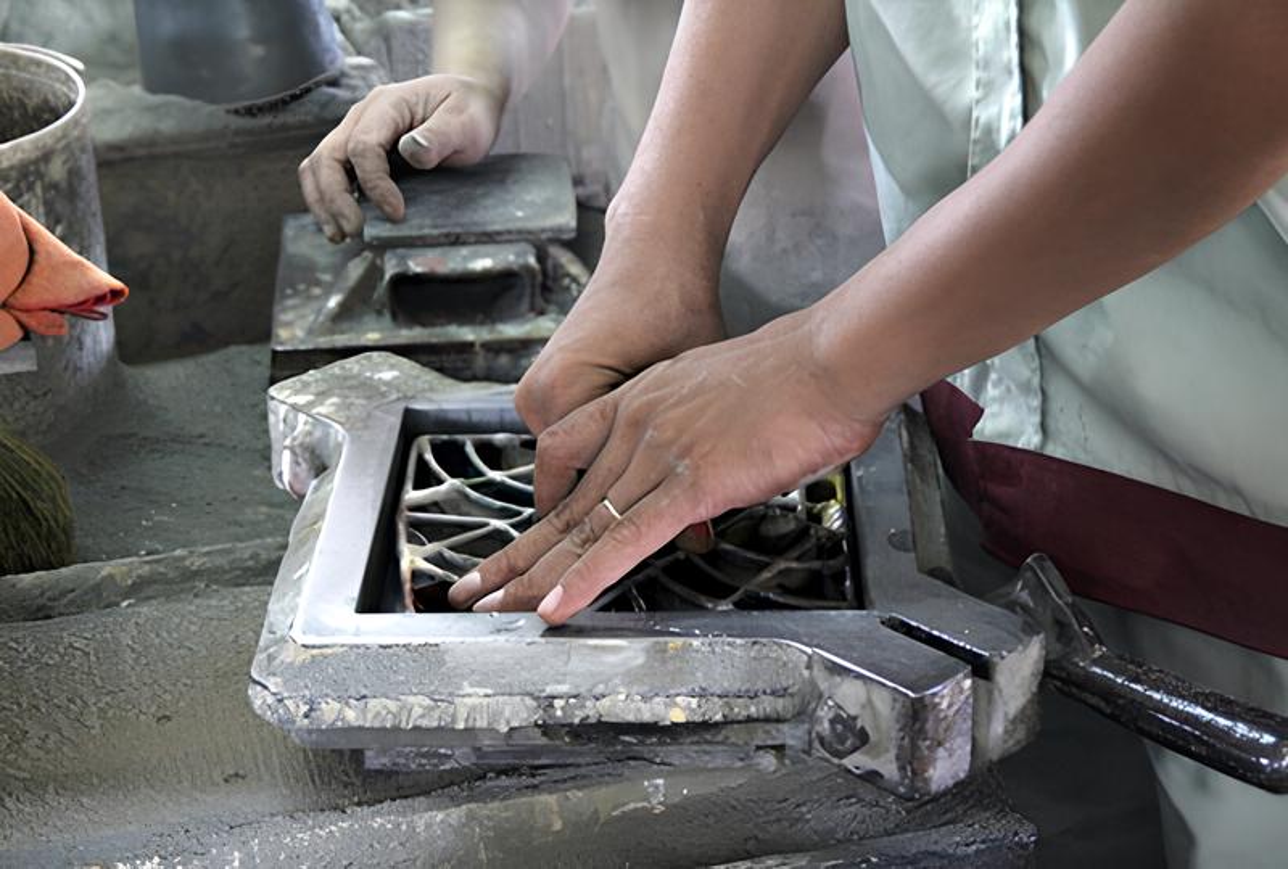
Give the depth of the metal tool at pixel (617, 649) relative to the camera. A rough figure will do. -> 0.98 metres
